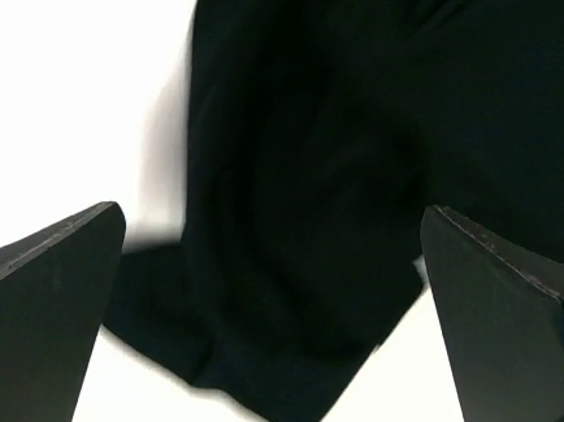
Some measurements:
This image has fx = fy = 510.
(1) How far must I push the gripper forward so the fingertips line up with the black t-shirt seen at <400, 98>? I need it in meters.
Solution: 0.101 m.
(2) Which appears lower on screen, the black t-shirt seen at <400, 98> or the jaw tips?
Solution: The jaw tips.
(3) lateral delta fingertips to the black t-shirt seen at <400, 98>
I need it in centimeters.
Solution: Right by 5.9 cm.
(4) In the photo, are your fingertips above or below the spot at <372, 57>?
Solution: Below.
